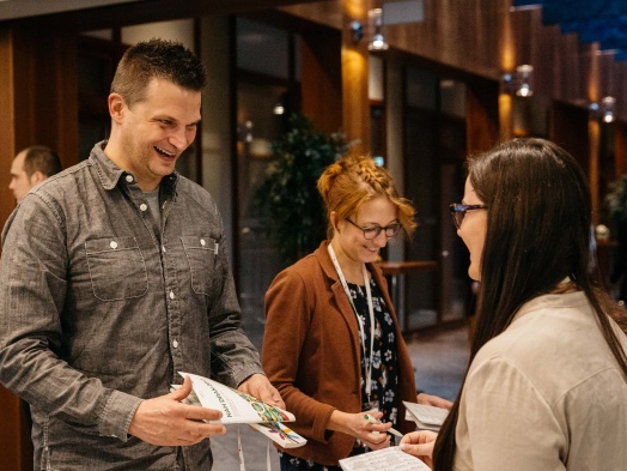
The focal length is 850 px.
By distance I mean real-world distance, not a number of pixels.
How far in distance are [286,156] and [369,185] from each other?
533 cm

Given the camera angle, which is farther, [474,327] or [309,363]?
[309,363]

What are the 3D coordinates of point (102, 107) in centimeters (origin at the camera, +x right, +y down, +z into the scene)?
(-172, -104, 693)

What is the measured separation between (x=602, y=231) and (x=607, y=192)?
3.16 metres

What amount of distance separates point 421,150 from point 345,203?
9216 mm

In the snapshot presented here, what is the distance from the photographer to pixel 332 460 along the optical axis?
241cm

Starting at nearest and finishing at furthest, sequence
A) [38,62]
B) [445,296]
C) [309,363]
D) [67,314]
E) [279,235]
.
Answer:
[67,314] < [309,363] < [38,62] < [279,235] < [445,296]

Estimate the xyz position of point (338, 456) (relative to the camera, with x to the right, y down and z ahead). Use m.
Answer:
(0.07, 0.62, 2.40)

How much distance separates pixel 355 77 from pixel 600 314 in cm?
810

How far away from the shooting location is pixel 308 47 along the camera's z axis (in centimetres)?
915

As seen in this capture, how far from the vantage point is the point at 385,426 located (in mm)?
2226

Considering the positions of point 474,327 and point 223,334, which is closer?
point 474,327

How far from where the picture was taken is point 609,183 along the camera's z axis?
15976 millimetres

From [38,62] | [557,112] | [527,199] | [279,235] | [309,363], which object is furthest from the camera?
[557,112]

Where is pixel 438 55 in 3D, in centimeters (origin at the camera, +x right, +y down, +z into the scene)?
(158, -227, 1067)

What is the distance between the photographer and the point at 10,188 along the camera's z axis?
174 inches

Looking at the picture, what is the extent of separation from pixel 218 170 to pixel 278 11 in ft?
5.74

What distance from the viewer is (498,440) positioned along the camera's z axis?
1.23 metres

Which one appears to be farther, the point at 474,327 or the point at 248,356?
the point at 248,356

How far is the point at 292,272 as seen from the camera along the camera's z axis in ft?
8.39

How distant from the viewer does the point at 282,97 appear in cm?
978

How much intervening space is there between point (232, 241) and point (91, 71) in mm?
2536

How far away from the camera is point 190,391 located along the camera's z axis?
1.80m
